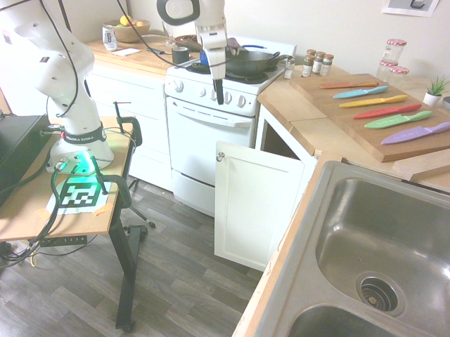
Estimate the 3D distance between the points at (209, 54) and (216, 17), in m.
0.10
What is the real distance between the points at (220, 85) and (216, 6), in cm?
20.0
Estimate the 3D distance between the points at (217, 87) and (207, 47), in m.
0.13
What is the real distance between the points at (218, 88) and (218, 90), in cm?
0.7
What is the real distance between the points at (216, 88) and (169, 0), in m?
0.25
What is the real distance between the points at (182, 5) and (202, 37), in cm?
8.5
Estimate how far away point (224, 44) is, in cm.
72.0
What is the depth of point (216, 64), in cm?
73.5
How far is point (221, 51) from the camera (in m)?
0.73
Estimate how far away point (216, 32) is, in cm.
73.2
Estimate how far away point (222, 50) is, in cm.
72.7
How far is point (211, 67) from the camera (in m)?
0.74
